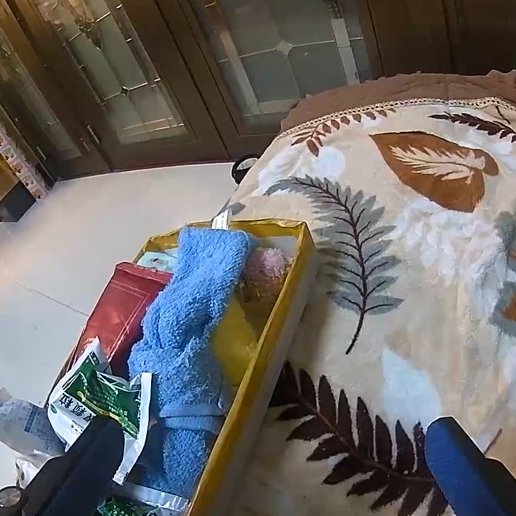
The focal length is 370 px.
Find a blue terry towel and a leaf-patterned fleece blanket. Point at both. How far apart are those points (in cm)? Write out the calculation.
Blue terry towel: at (190, 391), depth ≈ 20.2 cm
Leaf-patterned fleece blanket: at (490, 287), depth ≈ 23.5 cm
Difference in the image plane ≈ 21.4 cm
Depth difference = 23.5 - 20.2 = 3.3 cm
Distance = √(difference in the image plane² + depth difference²) = √(21.4² + 3.3²) = 21.7 cm
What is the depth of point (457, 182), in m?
0.298
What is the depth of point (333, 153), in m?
0.397
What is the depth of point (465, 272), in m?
0.251
